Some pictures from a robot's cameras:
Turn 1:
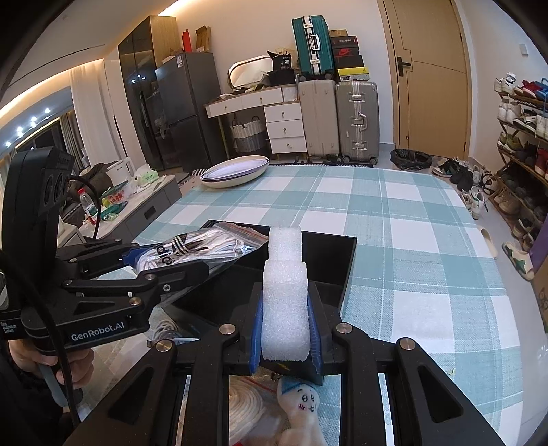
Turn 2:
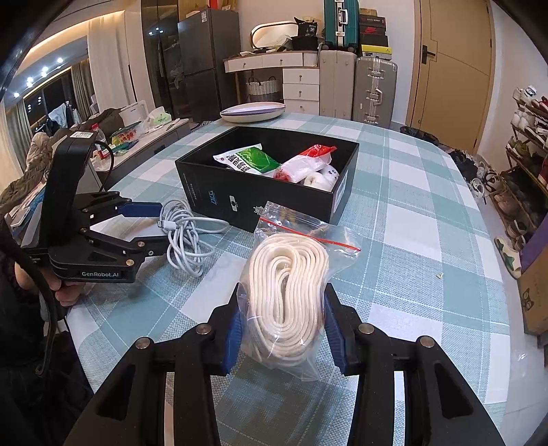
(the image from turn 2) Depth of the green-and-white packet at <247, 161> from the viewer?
About 9.3 inches
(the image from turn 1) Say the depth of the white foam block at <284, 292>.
About 4.2 inches
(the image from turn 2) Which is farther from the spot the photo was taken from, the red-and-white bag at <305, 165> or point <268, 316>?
The red-and-white bag at <305, 165>
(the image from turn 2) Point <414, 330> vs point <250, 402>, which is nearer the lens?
Point <250, 402>
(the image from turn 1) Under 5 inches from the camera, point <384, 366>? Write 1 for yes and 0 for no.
1
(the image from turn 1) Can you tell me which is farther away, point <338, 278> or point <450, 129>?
Point <450, 129>
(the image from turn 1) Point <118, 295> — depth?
About 3.6 inches
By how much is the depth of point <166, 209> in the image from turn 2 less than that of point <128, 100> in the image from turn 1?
65.9 inches
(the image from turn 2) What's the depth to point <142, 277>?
About 7.3 inches
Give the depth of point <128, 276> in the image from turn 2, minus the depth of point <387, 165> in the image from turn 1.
-57.4 inches
